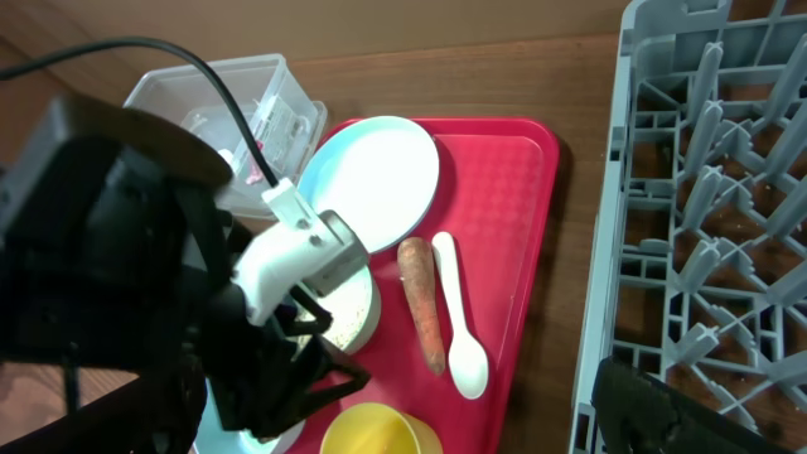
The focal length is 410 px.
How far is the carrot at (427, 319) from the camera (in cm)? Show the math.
Physical size ≈ 12.7 cm
Endpoints: (411, 237), (438, 375)
Size in pixels = √((438 - 411)² + (375 - 237)²) = 141 px
Depth = focal length × physical size / size in pixels = 410 × 12.7 / 141 = 36.9 cm
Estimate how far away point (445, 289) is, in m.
0.382
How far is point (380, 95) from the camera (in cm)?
55.4
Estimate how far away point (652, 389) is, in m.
0.075
